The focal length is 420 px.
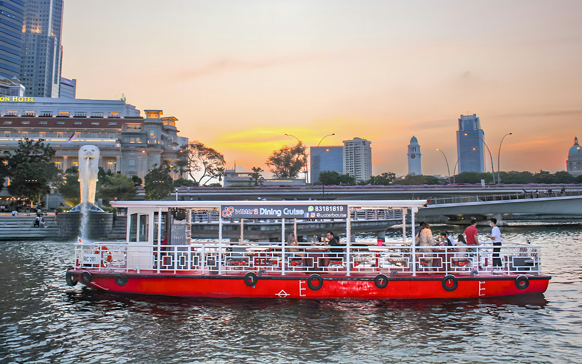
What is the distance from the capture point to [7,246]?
36156 mm

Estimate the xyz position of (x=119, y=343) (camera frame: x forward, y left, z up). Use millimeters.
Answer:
(11453, 4640, -4355)

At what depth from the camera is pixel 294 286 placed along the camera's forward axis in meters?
15.5

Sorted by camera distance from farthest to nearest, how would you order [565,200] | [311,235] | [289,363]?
[565,200] > [311,235] > [289,363]

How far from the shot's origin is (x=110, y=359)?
10.3m

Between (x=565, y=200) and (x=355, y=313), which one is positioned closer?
(x=355, y=313)

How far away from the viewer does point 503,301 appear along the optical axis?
606 inches

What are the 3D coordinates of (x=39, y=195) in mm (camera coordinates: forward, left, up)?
(60562, 35905, -1947)

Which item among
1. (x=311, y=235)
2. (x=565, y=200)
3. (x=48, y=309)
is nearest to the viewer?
(x=48, y=309)

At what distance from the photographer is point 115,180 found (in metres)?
64.0

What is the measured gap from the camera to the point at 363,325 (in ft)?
42.3

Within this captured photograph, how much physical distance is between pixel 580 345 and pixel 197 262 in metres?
12.8

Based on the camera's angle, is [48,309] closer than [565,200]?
Yes

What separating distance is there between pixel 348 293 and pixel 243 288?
3.84 m

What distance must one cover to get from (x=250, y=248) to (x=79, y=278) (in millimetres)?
6711

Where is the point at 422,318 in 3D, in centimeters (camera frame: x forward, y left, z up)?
(1349, -417, -433)

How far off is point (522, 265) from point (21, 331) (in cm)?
1688

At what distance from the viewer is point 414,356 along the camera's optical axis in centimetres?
1045

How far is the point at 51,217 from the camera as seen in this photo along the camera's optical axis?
48.9 m

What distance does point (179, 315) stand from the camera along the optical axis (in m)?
14.1

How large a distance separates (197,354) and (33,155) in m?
63.9

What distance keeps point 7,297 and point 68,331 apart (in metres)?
6.42
